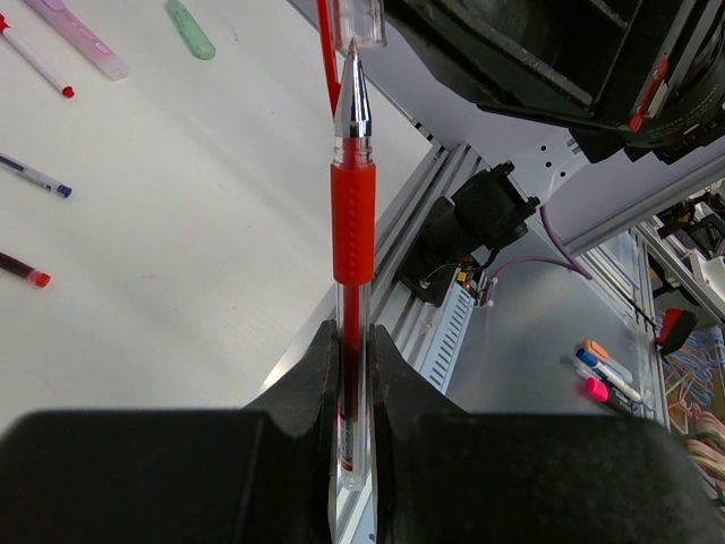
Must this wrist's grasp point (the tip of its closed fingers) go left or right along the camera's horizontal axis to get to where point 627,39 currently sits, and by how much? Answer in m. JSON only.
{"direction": "right", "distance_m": 0.074}

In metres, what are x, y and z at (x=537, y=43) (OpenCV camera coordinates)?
(0.047, -0.063, 0.119)

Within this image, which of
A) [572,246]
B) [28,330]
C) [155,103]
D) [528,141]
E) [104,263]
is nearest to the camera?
[28,330]

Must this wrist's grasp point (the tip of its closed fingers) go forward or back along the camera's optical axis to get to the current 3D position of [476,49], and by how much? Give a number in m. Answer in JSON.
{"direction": "back", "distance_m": 0.045}

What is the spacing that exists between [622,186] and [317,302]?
606 mm

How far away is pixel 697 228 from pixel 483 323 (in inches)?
39.04

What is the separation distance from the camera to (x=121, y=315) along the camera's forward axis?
33.3cm

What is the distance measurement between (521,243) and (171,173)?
0.574 m

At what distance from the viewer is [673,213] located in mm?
1197

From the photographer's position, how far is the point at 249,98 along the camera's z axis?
536 mm

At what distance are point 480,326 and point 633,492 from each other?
57.0cm

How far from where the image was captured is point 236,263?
41.4 cm

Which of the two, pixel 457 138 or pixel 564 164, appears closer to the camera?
pixel 564 164

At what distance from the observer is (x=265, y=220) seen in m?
0.459

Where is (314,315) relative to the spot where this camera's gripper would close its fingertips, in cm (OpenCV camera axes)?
(-4.8, 2.0, 28.9)

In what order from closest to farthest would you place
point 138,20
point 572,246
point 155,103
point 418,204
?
point 155,103 < point 138,20 < point 418,204 < point 572,246

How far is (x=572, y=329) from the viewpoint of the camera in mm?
724

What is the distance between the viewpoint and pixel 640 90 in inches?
4.69

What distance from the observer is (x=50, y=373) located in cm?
29.0

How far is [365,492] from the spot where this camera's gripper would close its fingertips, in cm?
28.1

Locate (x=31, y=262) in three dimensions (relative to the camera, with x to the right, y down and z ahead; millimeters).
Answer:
(-240, -10, 314)

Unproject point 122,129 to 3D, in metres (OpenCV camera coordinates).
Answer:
(-0.226, -0.137, 0.410)

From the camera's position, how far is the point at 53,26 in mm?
419

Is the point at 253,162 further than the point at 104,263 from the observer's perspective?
Yes

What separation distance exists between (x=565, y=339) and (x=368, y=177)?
0.687 meters

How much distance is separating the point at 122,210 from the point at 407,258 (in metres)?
0.313

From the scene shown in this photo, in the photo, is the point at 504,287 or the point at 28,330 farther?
the point at 504,287
